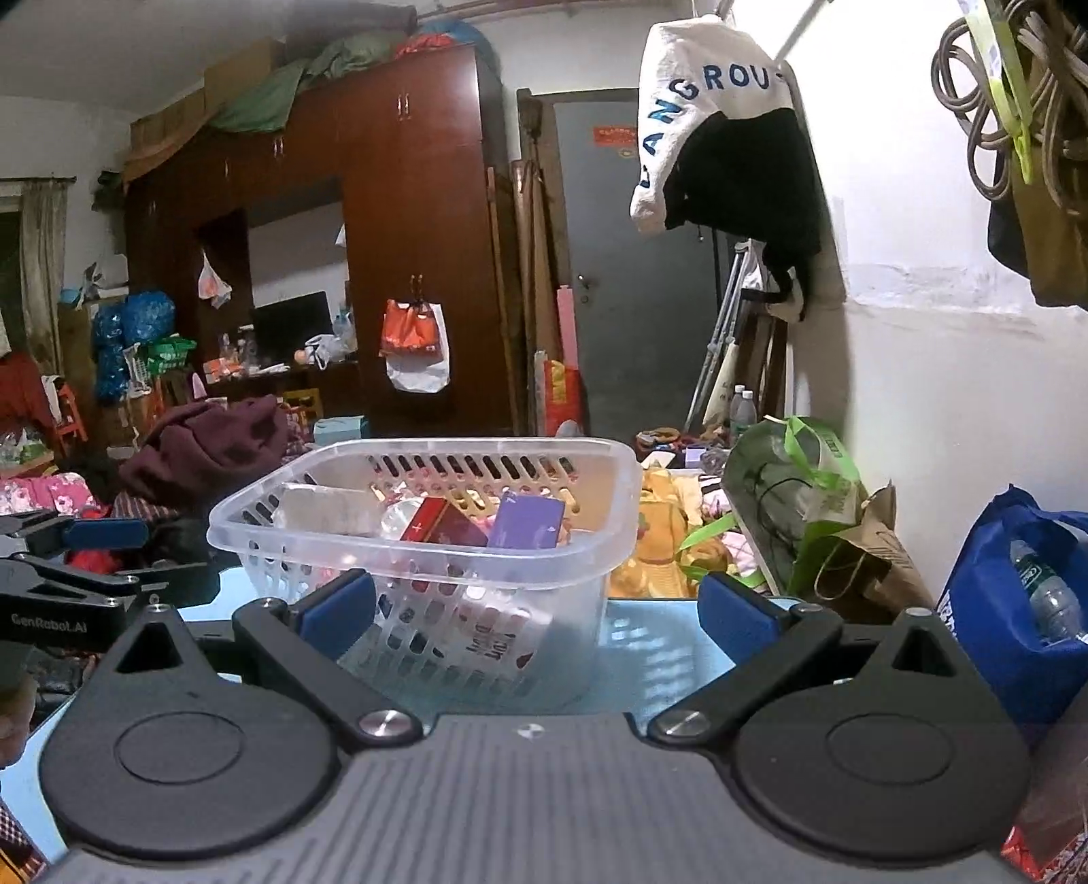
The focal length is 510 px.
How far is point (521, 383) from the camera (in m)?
2.541
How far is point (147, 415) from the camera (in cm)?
229.7
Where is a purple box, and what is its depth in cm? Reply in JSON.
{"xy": [527, 520], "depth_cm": 29.6}
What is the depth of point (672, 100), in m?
0.910
